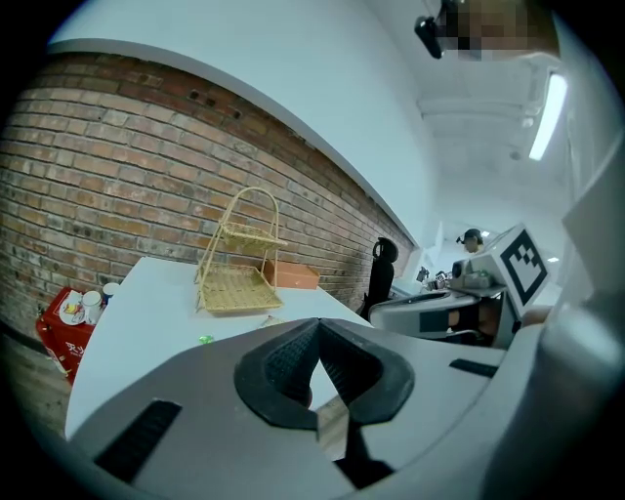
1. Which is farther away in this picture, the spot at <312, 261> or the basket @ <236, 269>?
spot at <312, 261>
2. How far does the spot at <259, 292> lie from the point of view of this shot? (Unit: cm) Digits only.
47.4
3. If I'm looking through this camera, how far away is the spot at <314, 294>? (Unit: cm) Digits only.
67.5
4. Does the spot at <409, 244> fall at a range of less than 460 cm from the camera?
yes
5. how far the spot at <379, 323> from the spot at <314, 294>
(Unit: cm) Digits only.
56.6
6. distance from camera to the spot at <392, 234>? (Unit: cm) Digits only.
160.8
